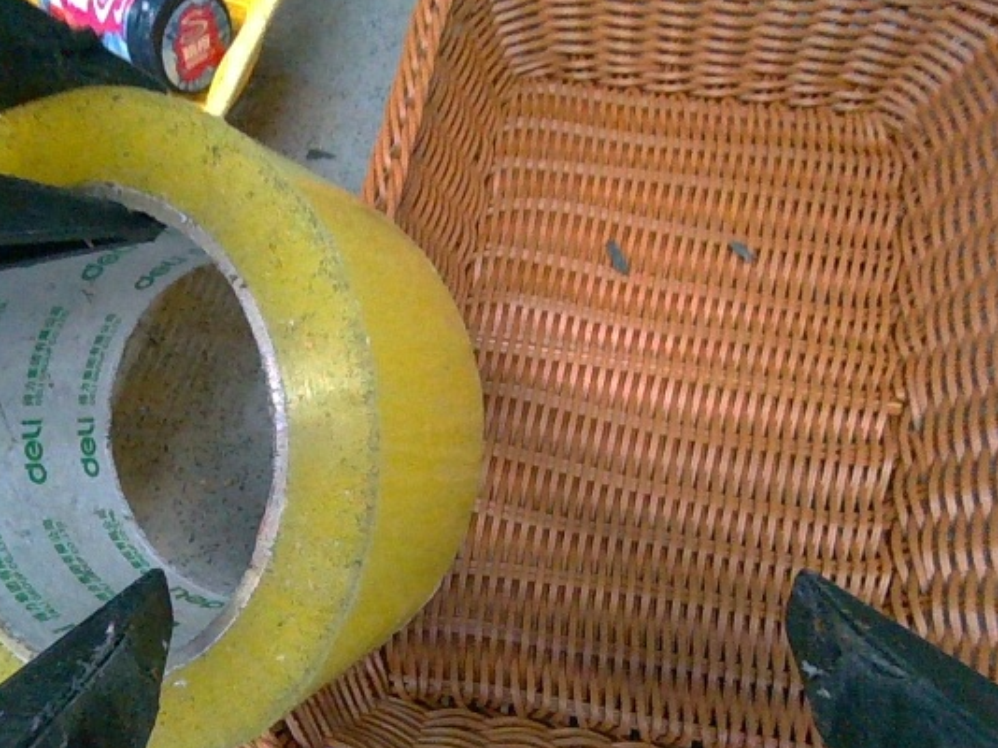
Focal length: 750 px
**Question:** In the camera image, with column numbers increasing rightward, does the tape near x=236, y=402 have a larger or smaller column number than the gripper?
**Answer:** Smaller

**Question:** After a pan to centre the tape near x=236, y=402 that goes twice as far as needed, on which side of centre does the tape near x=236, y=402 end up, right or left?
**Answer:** Right

